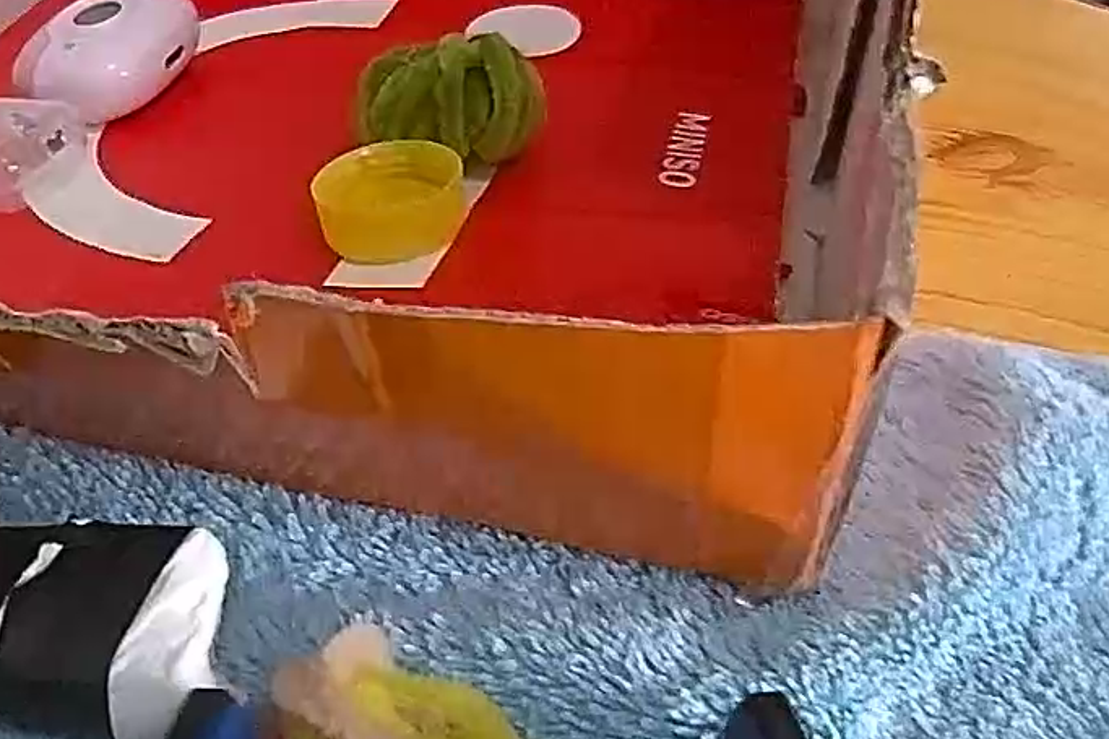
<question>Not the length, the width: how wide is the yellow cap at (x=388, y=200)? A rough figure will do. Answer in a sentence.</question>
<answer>The breadth of the yellow cap at (x=388, y=200) is about 30 mm.</answer>
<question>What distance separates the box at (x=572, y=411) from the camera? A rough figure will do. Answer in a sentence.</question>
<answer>The scene depth at the box at (x=572, y=411) is 116 mm.</answer>
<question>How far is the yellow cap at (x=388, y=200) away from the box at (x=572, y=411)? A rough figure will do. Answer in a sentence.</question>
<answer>The yellow cap at (x=388, y=200) and the box at (x=572, y=411) sit about 92 mm from each other.</answer>
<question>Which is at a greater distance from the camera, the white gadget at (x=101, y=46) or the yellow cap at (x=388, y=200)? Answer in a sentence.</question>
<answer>Of the white gadget at (x=101, y=46) and the yellow cap at (x=388, y=200), the one sitting further away is the white gadget.</answer>
